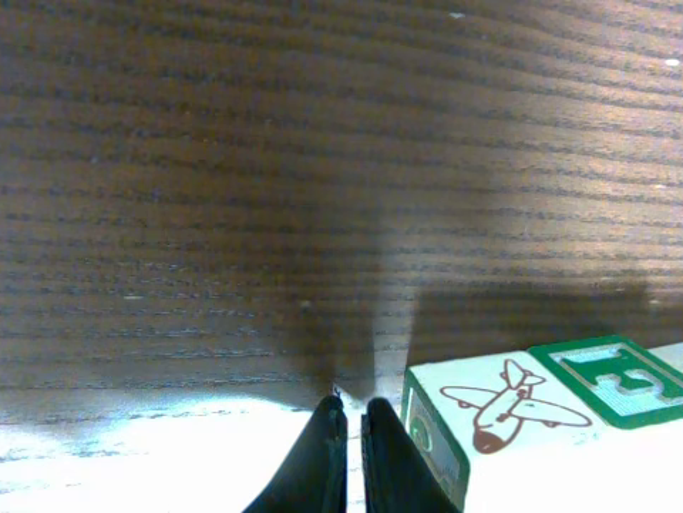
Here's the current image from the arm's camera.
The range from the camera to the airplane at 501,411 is 8.8cm.
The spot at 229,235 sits 8.3cm from the camera.
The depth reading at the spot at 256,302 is 8.8cm.
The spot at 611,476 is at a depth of 8.4cm.
